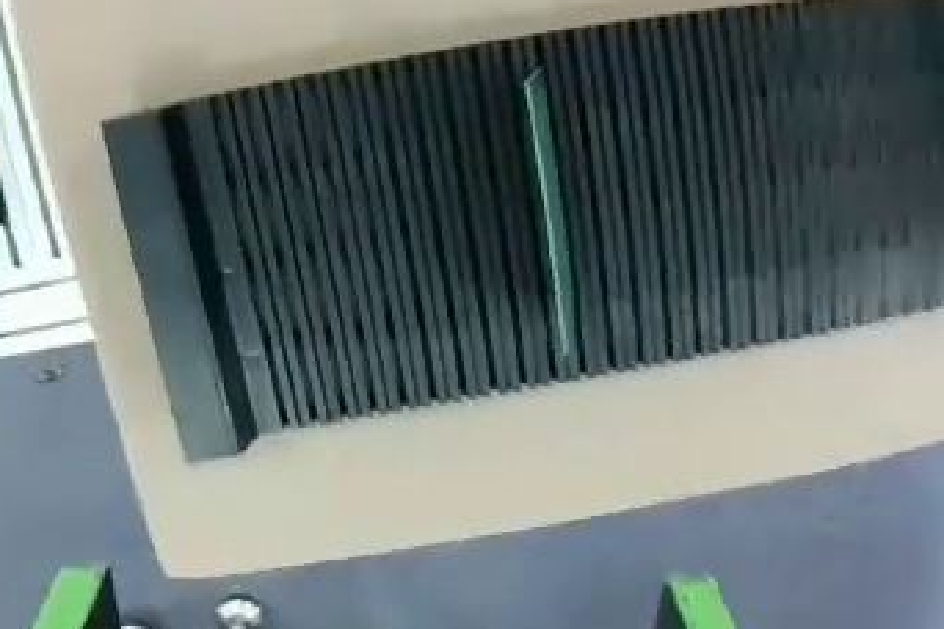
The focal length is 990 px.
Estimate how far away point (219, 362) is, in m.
0.480
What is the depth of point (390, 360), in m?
0.503
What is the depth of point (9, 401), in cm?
150.1
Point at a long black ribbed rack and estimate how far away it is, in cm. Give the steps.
Position in the image: (539, 211)
Edges: (559, 30), (623, 369)
Span in the image = √((623 - 559)² + (369 - 30)²) = 345 px
Actual span ≈ 17.7 cm
Distance from the camera = focal length × actual span / span in the image = 990 × 17.7 / 345 = 50.8 cm
